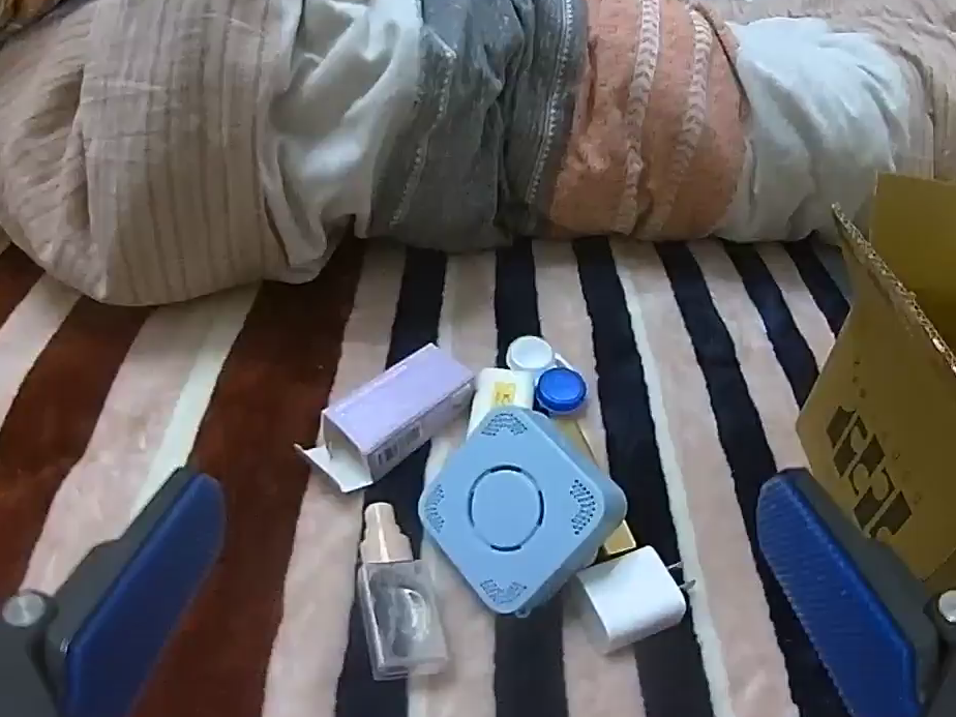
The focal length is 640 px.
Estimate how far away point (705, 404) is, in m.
0.399
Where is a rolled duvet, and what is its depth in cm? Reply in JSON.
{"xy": [391, 73], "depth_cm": 35.6}
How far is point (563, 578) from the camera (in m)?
0.273
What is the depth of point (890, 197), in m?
0.304
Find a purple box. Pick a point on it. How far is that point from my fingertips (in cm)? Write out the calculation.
Where the fingertips would meet: at (492, 452), depth ≈ 13.1 cm
Purple box: at (396, 410), depth ≈ 34.8 cm
Forward = object depth − fingertip depth = 34.8 − 13.1 = 21.7 cm
Right of the fingertips ≈ -5.4 cm
Down from the fingertips ≈ 3.4 cm
Distance = √(forward² + right² + down²) = √(21.7² + (-5.4)² + 3.4²) = 22.6 cm
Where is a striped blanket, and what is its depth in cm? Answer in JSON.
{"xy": [246, 477], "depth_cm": 32.9}
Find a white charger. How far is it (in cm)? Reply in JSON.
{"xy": [631, 603], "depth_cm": 26.7}
